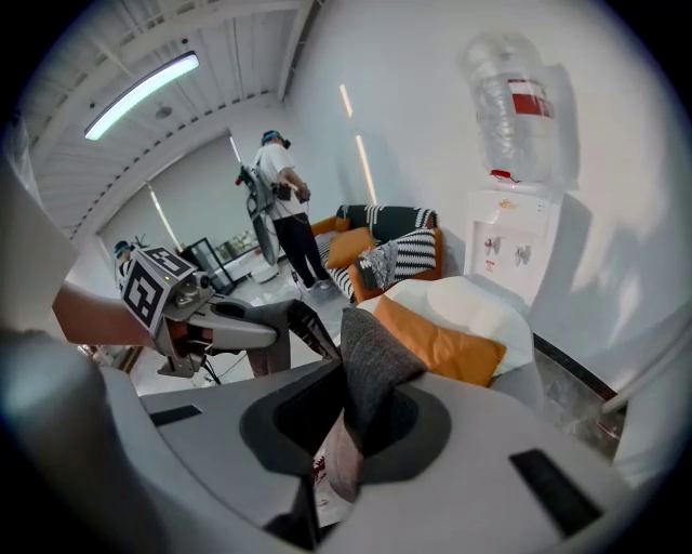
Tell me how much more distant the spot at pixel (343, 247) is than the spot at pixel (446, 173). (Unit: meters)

0.53 m

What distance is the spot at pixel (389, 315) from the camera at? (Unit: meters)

0.64 m

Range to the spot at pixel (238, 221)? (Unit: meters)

2.46 m

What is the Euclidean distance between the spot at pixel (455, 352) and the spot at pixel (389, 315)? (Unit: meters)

0.28 m

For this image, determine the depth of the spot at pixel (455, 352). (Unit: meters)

0.43 m

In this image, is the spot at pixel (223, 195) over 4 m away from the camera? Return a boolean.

false

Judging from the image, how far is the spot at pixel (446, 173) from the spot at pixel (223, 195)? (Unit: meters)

3.17 m

